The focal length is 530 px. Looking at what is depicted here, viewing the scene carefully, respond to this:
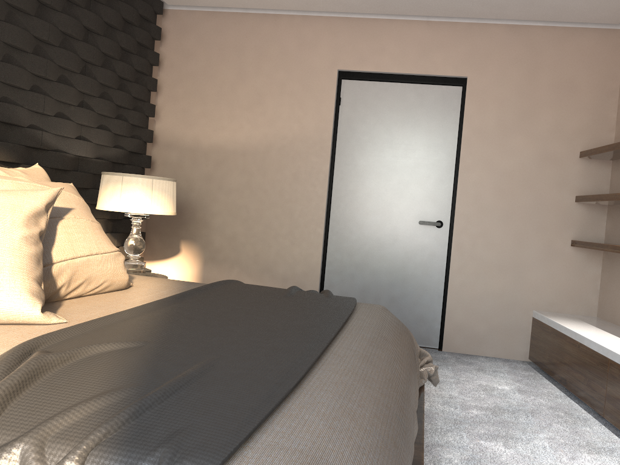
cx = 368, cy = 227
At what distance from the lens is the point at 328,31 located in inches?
163

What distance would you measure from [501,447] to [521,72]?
2.71 m

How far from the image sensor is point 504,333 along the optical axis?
13.2 ft

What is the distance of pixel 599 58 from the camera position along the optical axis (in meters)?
3.90

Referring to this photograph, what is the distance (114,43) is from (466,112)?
2507 mm

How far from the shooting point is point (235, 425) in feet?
3.11

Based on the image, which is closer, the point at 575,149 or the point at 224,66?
the point at 575,149

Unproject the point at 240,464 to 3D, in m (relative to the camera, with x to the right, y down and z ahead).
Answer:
(-0.21, 0.39, 0.87)

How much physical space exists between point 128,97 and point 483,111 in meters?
2.58

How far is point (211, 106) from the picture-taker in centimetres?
427

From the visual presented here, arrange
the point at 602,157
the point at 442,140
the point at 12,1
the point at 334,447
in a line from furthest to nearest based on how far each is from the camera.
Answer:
the point at 442,140 → the point at 602,157 → the point at 12,1 → the point at 334,447

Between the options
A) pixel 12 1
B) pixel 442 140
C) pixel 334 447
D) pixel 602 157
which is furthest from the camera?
pixel 442 140

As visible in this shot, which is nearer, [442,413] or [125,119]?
[442,413]

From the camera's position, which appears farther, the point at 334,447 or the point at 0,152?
the point at 0,152

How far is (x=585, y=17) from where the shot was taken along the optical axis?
3728mm

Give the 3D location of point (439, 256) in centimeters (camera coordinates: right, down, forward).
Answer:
(55, 23, 412)

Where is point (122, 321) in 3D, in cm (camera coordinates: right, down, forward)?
(-68, 26, 147)

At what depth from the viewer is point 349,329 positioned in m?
1.84

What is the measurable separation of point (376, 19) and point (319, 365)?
3353mm

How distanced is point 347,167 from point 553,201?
1.58m

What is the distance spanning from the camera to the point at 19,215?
148 cm

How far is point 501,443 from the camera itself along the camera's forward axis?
96.1 inches

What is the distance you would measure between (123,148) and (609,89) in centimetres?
356
